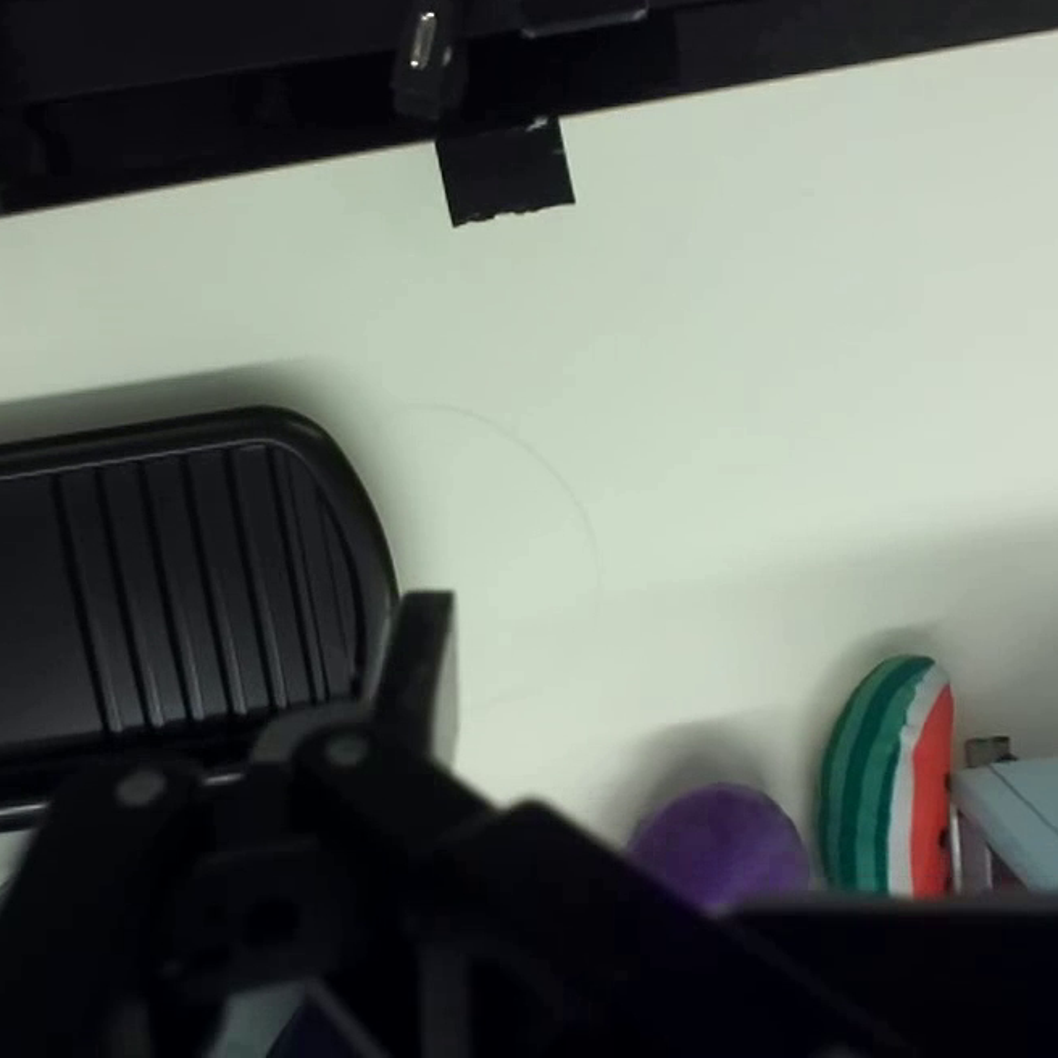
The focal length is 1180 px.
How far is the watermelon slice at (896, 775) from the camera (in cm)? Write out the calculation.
True size ≈ 5.1 cm
Edges: (818, 774), (950, 776)
Size in the image = √((950 - 818)² + (776 - 774)²) = 132 px
Depth = focal length × true size / size in the image = 1180 × 5.1 / 132 = 45.6 cm
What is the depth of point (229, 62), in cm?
45.4
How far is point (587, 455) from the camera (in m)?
0.486
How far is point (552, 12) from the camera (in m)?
0.449
